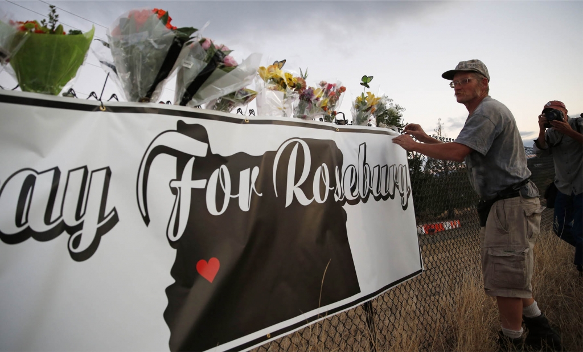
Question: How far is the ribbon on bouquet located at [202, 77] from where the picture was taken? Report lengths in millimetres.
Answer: I'd say 1636 mm.

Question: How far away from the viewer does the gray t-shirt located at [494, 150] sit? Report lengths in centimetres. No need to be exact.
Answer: Roughly 223 cm.

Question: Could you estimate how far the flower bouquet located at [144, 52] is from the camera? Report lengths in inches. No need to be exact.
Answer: Somewhere near 60 in.

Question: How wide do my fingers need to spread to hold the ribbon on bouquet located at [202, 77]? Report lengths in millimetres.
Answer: Around 40 mm, I'd say.

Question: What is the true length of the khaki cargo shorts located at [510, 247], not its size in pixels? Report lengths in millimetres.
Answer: It comes to about 555 mm.

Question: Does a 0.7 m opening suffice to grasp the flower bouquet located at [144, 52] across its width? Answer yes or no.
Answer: Yes.

